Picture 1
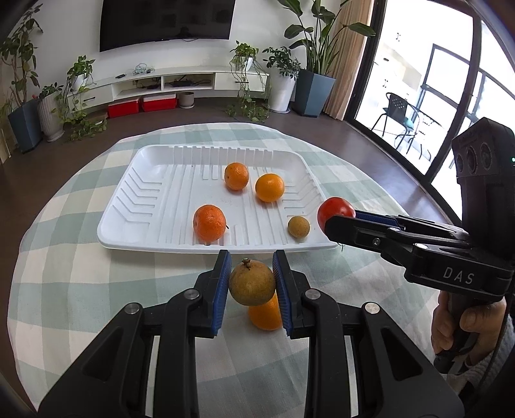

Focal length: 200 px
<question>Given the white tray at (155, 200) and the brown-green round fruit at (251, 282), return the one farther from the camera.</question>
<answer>white tray</answer>
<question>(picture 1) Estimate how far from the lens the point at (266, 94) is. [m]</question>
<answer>1.90</answer>
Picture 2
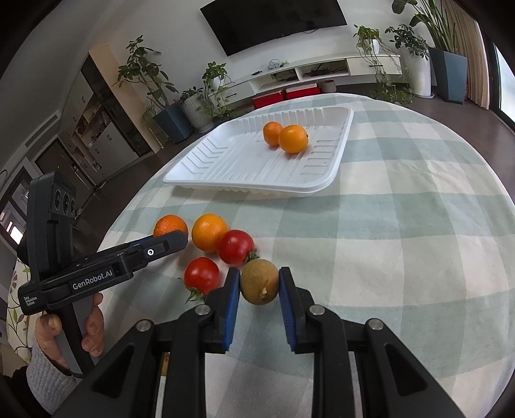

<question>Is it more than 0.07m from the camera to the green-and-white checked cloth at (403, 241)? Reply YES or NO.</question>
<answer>YES</answer>
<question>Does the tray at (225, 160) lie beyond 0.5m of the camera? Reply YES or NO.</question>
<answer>NO</answer>
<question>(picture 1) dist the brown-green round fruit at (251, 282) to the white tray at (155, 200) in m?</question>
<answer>0.21</answer>
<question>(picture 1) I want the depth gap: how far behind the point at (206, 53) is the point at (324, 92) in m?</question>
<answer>0.31</answer>
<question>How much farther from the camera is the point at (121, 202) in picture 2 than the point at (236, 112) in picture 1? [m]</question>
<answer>0.29</answer>
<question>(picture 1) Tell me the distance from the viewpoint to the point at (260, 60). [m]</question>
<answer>1.70</answer>
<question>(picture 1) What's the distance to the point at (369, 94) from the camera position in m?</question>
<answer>2.07</answer>
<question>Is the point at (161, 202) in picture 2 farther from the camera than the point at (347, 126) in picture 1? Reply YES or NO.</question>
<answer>NO</answer>
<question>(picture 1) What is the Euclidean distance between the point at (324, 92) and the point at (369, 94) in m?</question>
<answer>0.87</answer>
